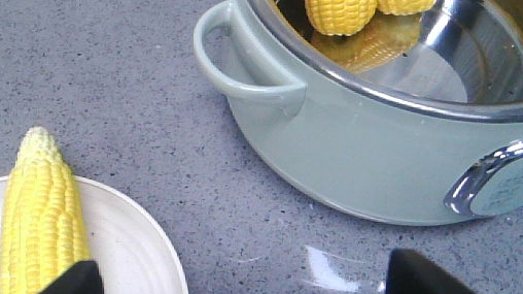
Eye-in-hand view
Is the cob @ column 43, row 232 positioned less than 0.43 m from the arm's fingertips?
yep

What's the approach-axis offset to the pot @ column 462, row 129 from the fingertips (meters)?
0.126 m.

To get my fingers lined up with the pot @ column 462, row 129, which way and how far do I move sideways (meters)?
I'd say 0.104 m to the right.

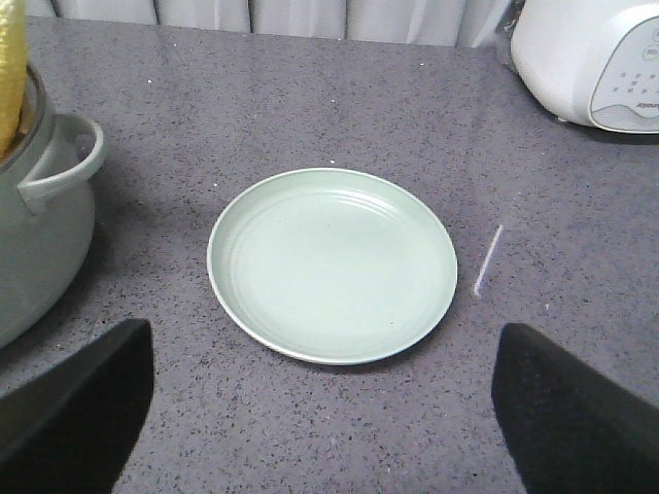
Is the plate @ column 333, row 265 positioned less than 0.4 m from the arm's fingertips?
yep

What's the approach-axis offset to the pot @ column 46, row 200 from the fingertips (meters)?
0.207 m.

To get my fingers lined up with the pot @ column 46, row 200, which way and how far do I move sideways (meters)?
I'd say 0.174 m to the left.

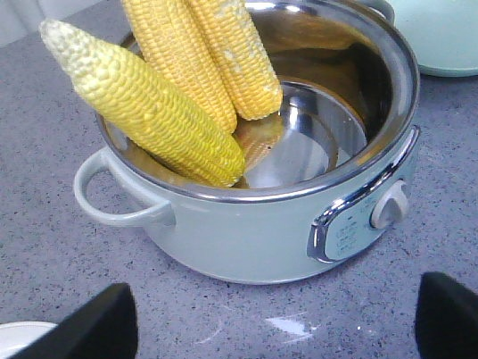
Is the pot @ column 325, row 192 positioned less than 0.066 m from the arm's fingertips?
nope

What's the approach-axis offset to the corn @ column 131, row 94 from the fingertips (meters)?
0.164 m.

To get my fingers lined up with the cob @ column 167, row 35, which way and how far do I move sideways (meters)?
I'd say 0.078 m to the left.

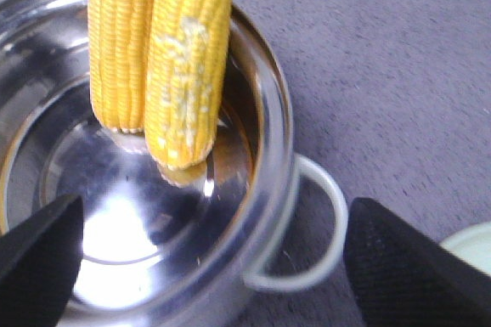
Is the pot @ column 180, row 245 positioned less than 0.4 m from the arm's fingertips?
yep

